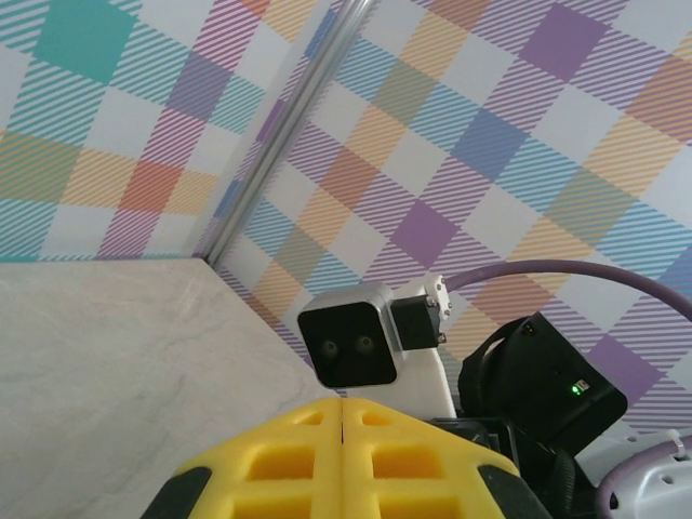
1. Depth to the spot at 316,105, please.
(A) 55in (B) 19in (C) 32in (D) 94in
(C) 32in
2. Depth comparison between the spot at 579,367 and the spot at 167,448: which is farther?
(A) the spot at 167,448 (B) the spot at 579,367
(A) the spot at 167,448
3. If I'm looking through this camera, how far away is the spot at 110,434?
(A) 69in (B) 8in (C) 17in (D) 34in
(C) 17in
4. Let me know the depth of the spot at 228,452.
(A) 3in (B) 9in (C) 5in
(A) 3in
5. How far away from the viewer does the spot at 398,303 sit?
(A) 14in (B) 7in
(B) 7in
6. Roughly how far is the spot at 167,448 from the spot at 398,303 in the actual scene?
(A) 29in (B) 57in (C) 112in (D) 15in
(D) 15in
7. is the spot at 333,359 closer than 4in to the camera
(A) No (B) Yes
(A) No
